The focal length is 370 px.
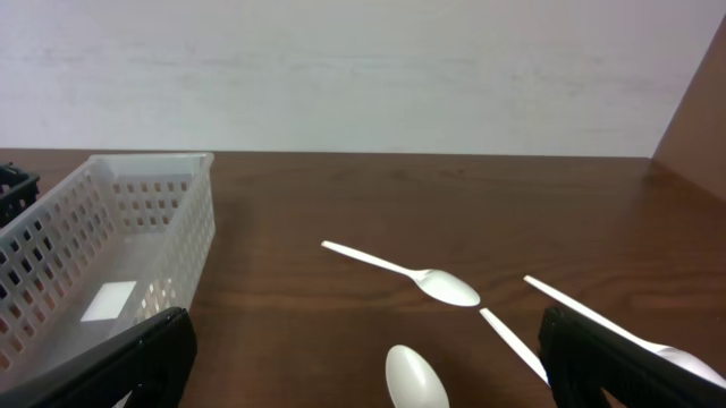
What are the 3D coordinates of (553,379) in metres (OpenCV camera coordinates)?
(0.047, 0.043, 0.089)

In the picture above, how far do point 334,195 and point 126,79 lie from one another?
0.368 metres

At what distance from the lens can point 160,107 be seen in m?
0.574

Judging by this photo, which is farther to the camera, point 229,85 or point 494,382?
point 229,85

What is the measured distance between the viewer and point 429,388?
253 mm

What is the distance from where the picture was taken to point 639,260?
1.298 feet

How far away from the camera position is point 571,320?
0.272ft

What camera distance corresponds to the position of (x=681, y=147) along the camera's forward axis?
59.2 cm

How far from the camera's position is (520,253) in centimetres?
40.1

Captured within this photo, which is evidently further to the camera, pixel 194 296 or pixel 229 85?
pixel 229 85

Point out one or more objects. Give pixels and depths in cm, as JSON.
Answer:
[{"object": "white basket", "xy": [114, 249], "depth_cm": 37.4}]

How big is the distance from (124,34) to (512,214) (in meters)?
0.591

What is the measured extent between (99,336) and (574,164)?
67.0 centimetres

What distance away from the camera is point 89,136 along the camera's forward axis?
595mm

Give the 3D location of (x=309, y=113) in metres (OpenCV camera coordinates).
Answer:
(-0.080, -0.141, 0.587)

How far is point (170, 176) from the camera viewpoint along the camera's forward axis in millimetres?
373

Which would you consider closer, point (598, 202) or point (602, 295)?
point (602, 295)

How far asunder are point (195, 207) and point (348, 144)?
33.0cm
